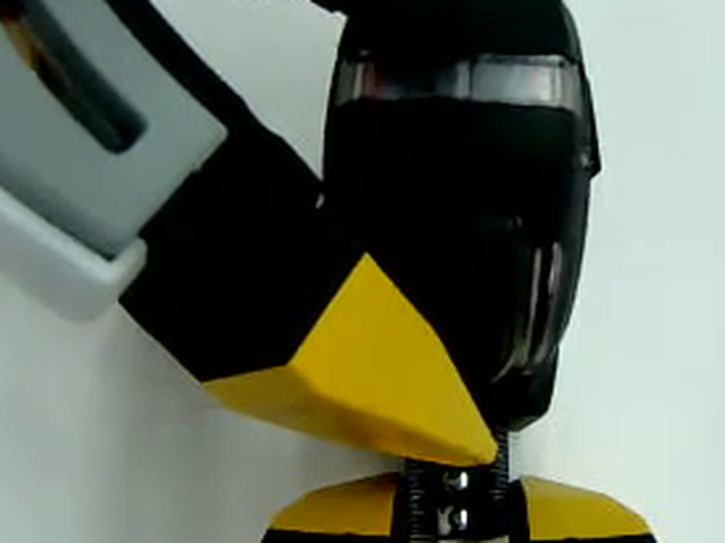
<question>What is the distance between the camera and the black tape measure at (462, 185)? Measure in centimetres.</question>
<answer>The distance between the lens and the black tape measure at (462, 185) is 7.9 centimetres.</answer>
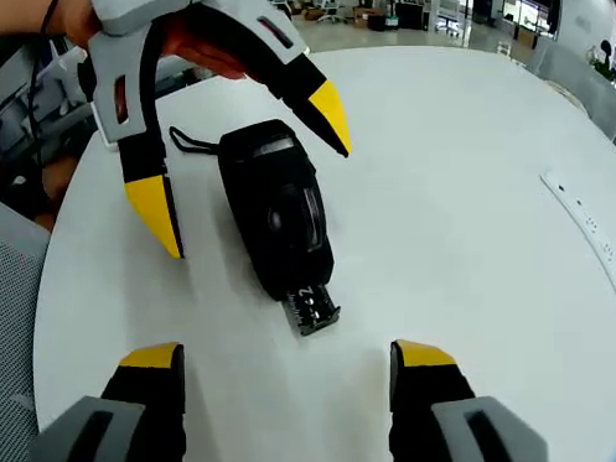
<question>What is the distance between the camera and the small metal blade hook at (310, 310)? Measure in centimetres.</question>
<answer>The distance between the lens and the small metal blade hook at (310, 310) is 14.4 centimetres.</answer>
